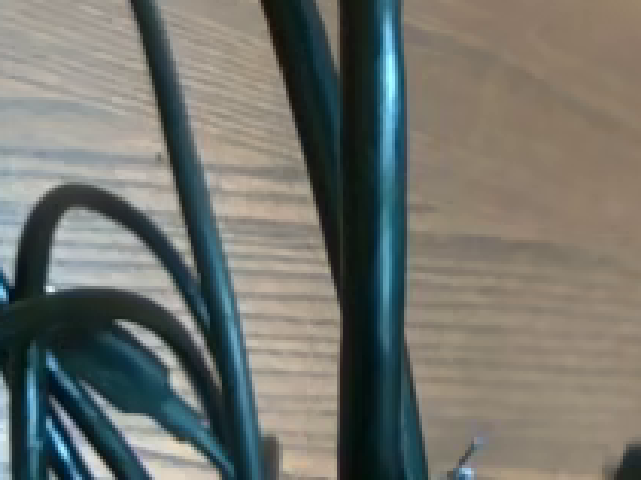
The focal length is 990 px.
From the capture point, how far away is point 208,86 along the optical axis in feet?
1.356

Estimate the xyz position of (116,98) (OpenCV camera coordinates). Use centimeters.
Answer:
(-7.8, -5.5, 38.7)

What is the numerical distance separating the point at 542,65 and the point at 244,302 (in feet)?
0.839

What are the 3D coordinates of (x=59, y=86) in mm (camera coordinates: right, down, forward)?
(-96, -58, 374)

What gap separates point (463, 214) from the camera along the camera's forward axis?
0.479 m

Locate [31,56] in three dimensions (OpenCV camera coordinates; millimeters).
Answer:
(-106, -68, 371)

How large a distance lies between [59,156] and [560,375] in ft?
0.867

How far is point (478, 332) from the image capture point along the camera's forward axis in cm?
46.3

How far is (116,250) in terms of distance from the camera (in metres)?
0.369

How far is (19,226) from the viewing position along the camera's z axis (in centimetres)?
35.0

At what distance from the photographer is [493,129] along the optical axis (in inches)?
20.15

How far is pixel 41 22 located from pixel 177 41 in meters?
0.057

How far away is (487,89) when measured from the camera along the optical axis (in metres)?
0.518

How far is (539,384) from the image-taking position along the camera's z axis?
47.7cm

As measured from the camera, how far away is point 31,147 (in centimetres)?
36.1

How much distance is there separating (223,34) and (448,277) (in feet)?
0.495
